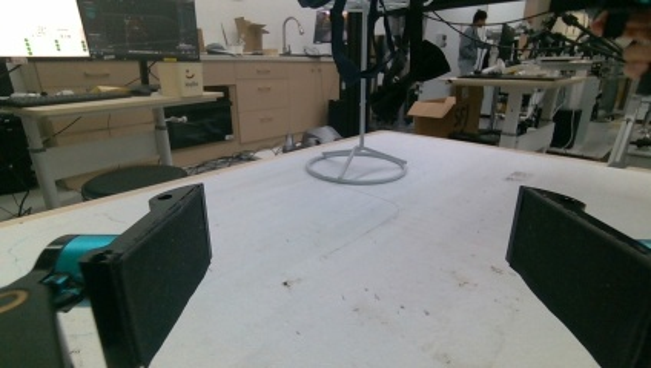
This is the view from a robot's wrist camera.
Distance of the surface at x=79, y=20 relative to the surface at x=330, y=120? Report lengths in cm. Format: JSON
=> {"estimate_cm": 221}
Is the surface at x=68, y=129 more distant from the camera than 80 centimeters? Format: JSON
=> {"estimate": true}
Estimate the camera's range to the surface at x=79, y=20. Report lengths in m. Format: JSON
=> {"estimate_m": 1.43}
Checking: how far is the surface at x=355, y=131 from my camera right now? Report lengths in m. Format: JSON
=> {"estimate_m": 2.75}
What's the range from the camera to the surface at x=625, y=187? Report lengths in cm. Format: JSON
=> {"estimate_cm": 39}
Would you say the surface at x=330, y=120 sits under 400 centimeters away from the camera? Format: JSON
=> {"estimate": true}
